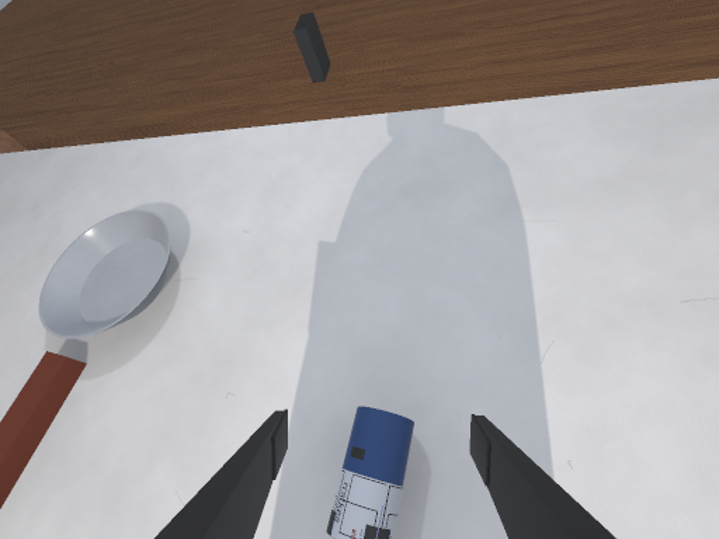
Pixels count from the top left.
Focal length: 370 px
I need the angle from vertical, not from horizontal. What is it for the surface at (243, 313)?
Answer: 90 deg.
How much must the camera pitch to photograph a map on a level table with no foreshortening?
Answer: 34 deg.
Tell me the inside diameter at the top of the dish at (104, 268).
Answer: 0.122 m.
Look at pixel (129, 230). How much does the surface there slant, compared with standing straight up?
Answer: 41 deg.
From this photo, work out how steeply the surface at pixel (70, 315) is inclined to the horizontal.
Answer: 49 deg.
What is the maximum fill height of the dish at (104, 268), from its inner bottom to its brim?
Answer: 0.020 m.
